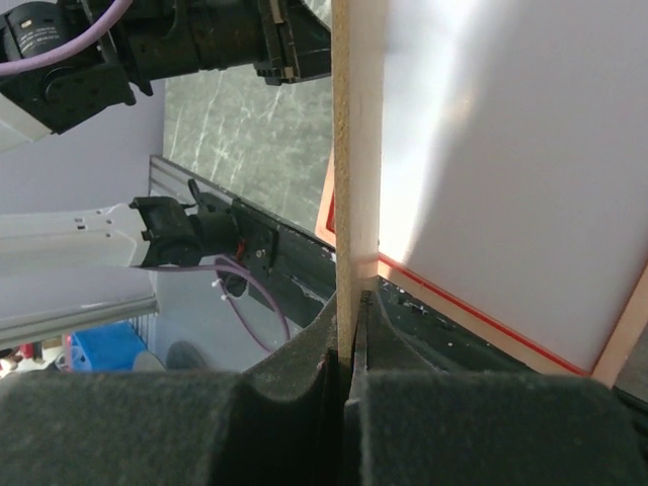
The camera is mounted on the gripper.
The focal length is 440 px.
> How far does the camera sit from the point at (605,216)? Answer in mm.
Its depth is about 306 mm.
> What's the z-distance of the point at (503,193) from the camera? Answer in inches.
About 14.3 in from the camera.
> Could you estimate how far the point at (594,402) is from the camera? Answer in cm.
3.0 cm from the camera.
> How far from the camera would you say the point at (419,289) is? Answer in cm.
43.9 cm from the camera.
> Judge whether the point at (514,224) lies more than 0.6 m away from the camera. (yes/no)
No.
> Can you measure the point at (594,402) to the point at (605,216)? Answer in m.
Best guess: 0.337 m.
